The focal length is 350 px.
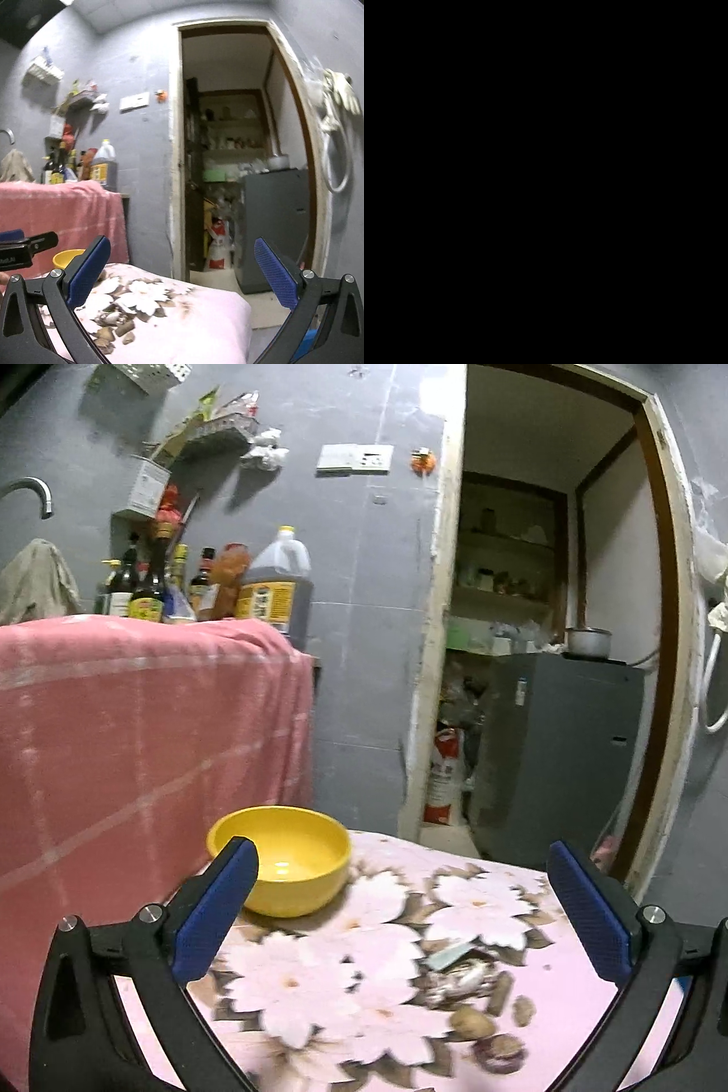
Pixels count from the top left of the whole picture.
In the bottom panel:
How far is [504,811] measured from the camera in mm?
1143

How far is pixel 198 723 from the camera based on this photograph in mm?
303

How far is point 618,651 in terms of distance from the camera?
1.184 m

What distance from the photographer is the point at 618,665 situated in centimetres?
95.9

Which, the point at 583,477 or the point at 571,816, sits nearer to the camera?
the point at 571,816

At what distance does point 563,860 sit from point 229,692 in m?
0.345

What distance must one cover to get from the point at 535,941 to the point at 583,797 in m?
1.011

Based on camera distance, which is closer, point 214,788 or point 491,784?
point 214,788

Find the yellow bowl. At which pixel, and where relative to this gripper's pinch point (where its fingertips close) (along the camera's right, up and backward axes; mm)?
[279,868], offset (-107, -110, -216)

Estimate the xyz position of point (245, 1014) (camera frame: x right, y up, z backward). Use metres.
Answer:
(-0.086, -0.189, -0.161)

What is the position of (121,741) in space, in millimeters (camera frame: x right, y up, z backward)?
(-175, -7, -202)

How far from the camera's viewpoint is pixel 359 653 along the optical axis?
707 millimetres

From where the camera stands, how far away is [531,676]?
40.03 inches

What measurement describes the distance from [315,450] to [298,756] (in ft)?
2.406

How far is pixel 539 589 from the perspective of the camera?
1.757 m

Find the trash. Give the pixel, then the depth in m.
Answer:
(473,980), 0.196 m

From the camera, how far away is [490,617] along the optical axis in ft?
6.198

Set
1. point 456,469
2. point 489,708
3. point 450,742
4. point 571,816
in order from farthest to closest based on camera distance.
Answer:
point 450,742 → point 489,708 → point 571,816 → point 456,469

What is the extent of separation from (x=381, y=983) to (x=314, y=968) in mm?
54
